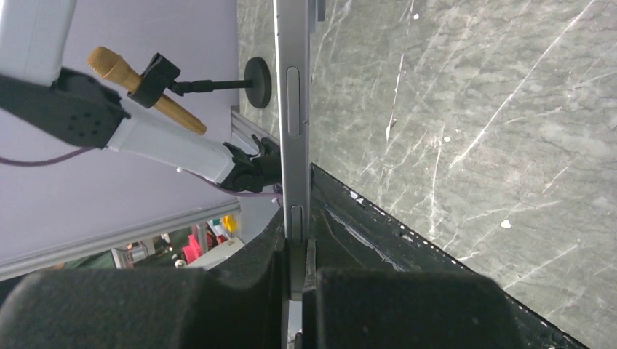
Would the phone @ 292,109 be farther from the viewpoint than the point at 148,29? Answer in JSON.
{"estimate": false}

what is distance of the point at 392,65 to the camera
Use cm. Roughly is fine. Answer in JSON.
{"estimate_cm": 39}

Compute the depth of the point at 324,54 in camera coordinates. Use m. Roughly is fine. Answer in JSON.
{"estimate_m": 0.50}

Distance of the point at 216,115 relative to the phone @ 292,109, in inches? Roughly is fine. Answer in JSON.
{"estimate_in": 32}

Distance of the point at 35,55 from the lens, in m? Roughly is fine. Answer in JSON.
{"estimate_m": 0.32}

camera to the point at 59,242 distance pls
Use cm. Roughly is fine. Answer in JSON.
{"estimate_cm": 75}

